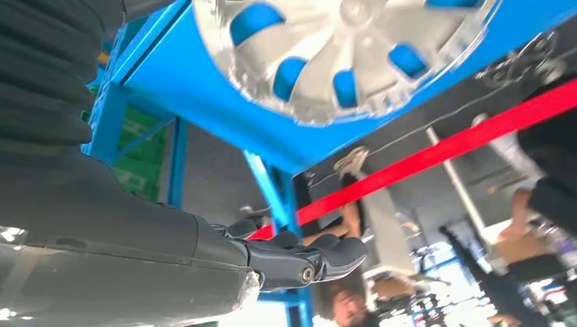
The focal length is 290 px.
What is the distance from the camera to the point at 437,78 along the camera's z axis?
1.390 ft

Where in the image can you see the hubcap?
(341, 48)
